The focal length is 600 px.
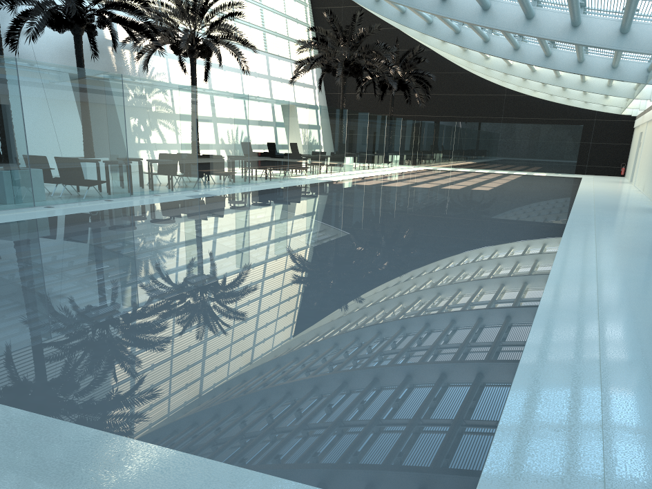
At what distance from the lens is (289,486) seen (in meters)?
2.65

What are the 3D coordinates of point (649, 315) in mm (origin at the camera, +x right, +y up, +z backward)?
(3114, -684, -5794)

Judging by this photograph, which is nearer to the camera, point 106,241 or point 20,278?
point 20,278

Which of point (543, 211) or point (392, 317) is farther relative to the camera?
point (543, 211)

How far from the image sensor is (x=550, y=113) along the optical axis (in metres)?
37.2

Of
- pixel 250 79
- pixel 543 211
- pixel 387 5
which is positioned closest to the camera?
pixel 543 211

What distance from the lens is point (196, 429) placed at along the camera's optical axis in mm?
3197

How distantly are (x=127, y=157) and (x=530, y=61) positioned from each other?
12.5 metres

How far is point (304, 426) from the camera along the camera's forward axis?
3.28m

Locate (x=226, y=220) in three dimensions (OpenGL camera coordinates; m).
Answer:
(-1.89, 0.43, -11.66)

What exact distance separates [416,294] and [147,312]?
9.17 ft

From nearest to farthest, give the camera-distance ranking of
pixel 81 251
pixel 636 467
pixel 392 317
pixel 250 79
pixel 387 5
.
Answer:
pixel 636 467
pixel 392 317
pixel 81 251
pixel 387 5
pixel 250 79

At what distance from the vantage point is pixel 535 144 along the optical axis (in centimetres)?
3641

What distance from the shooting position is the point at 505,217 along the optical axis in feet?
45.5

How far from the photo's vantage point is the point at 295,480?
107 inches

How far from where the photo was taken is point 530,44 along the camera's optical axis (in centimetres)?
1970

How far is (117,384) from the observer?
377 centimetres

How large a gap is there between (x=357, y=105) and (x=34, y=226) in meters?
33.4

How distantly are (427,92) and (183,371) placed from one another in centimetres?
3777

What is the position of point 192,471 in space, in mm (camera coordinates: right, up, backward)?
(-644, -1076, -2743)

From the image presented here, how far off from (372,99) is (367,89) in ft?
2.20

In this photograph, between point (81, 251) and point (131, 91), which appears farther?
point (131, 91)

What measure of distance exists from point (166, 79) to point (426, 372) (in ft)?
81.1
